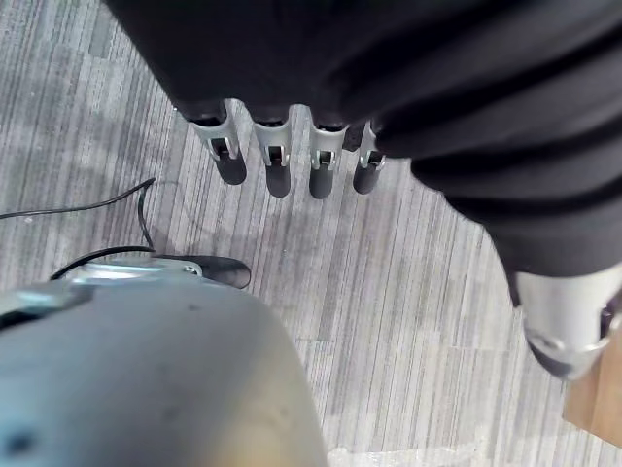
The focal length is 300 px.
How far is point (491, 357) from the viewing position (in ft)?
2.962

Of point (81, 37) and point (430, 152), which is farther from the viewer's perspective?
point (81, 37)

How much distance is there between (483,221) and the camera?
7.1 centimetres

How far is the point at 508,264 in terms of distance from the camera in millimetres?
74

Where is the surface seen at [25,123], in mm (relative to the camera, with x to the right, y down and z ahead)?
(-488, -214, 503)

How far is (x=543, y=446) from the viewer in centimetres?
103.7

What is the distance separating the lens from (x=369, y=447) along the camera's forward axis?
29.63 inches

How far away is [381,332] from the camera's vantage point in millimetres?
749

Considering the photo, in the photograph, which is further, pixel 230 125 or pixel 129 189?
pixel 129 189

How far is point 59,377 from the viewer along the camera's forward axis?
122 millimetres

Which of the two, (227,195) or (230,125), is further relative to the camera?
(227,195)

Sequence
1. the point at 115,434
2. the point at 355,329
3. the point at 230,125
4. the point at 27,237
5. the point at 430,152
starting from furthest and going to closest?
the point at 355,329 > the point at 27,237 > the point at 230,125 > the point at 115,434 > the point at 430,152

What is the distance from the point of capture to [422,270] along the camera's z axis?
0.785m

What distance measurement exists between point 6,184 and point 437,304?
929 millimetres

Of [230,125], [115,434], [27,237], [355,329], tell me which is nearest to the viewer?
[115,434]

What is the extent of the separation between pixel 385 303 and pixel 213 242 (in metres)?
0.427

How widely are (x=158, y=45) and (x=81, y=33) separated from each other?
67.5 centimetres

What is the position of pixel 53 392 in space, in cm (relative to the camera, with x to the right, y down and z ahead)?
(-10.0, 5.4, 11.5)

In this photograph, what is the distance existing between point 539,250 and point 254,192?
0.602 metres

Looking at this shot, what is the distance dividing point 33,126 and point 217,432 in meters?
0.634

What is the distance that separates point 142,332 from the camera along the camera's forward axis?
16.9cm

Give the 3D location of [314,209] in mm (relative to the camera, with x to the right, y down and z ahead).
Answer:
(-7, -91, 668)
